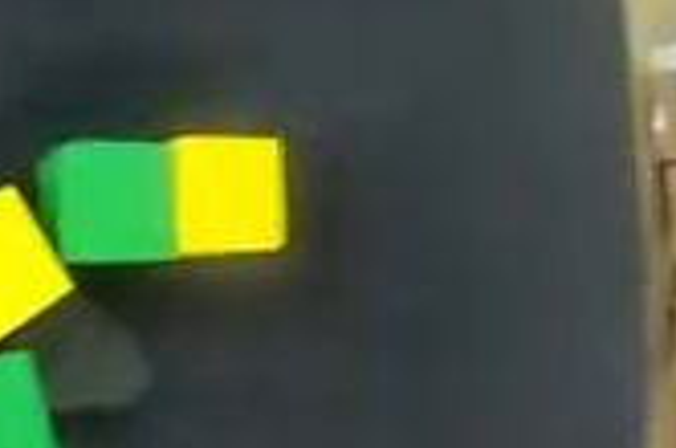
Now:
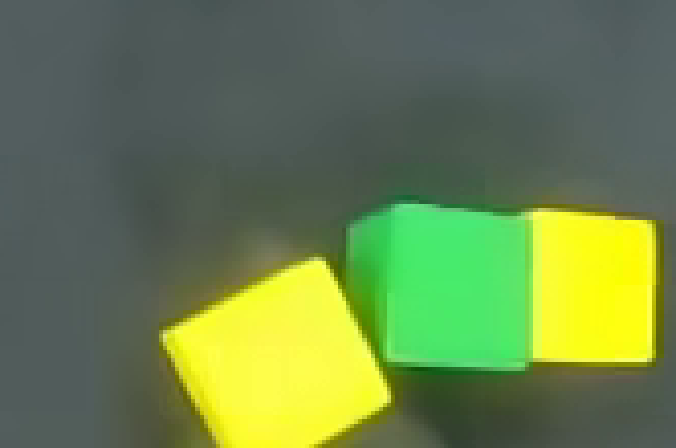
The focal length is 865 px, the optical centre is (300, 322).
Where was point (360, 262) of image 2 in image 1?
[47, 187]
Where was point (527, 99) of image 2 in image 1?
[186, 50]
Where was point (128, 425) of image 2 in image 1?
out of view
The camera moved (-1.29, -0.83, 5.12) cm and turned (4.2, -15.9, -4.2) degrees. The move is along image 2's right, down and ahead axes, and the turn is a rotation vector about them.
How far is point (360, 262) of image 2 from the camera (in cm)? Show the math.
Match in image 1: (47, 187)
Lens distortion: too large to triangulate
Estimated depth: about 17.0 cm
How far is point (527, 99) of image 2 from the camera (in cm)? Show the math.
Match in image 1: (186, 50)
Lens distortion: too large to triangulate
Estimated depth: about 19.1 cm
